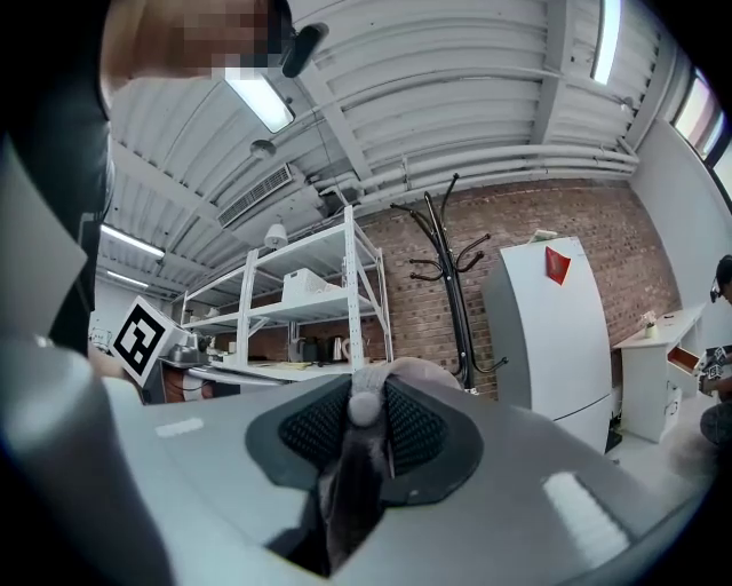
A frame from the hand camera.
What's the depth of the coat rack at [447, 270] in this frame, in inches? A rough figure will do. 21
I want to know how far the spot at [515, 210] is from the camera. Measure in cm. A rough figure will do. 127
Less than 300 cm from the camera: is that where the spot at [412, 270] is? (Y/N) Y
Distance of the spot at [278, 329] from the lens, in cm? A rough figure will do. 182
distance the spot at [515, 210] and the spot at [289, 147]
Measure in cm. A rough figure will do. 225
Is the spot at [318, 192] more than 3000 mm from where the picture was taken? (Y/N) N
